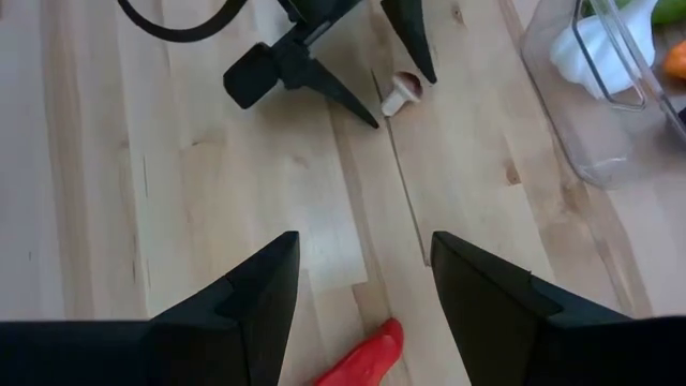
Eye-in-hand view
How much distance lies between the red chili at (359,359) and the spot at (412,232), point to point?
9.7 cm or so.

How much distance lies between the mushroom at (402,91) and the spot at (509,284), point to point?
21.5 cm or so.

How much distance lies between the spot at (372,322) and the spot at (169,92), point to point?
26.1 cm or so.

How much distance lies between the spot at (577,281) and the spot at (405,313), point to point?
12.4 cm or so.

Report the depth value at the red chili at (359,359).
Looks like 22.7 cm.

